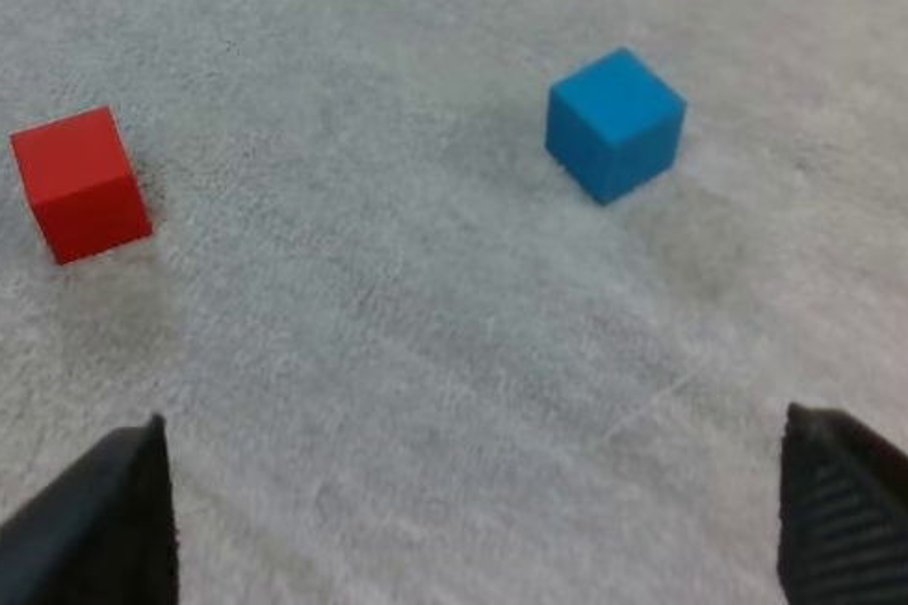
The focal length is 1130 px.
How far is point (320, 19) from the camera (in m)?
0.545
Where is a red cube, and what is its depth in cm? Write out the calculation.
Pixel: (84, 182)
Edge pixels: (59, 120), (102, 251)
Size in pixels = sqrt((102 - 59)**2 + (251 - 120)**2) = 138 px
True size ~ 5.5 cm
Distance from the camera = focal length * true size / size in pixels = 1130 * 5.5 / 138 = 45.0 cm
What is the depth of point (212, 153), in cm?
49.2
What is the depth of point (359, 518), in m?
0.388
